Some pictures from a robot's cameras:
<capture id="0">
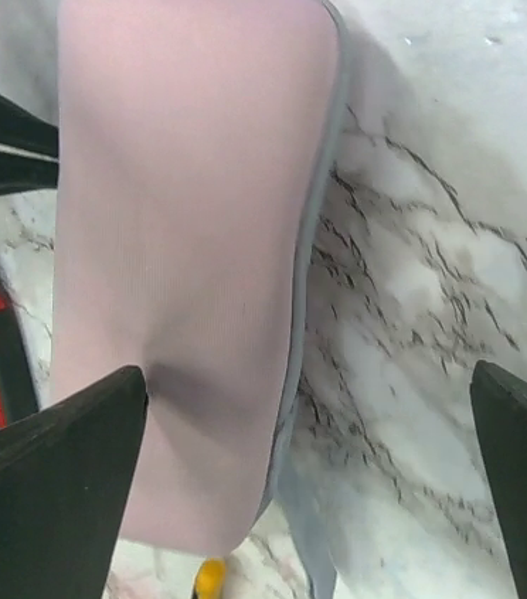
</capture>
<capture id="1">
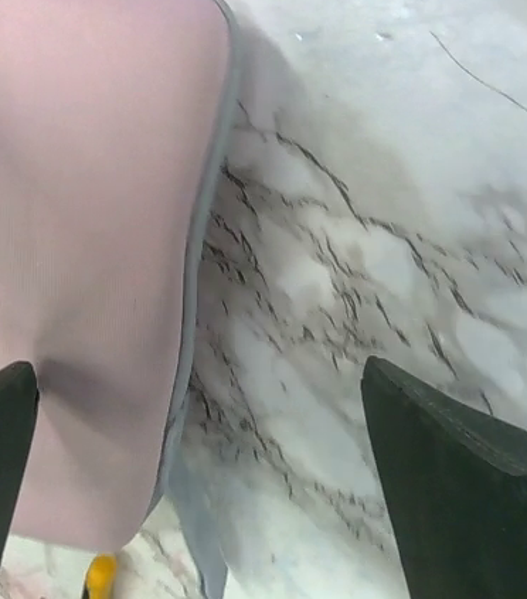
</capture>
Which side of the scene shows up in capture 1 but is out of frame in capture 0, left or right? Right
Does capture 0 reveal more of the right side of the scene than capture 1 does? No
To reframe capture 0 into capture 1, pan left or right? Right
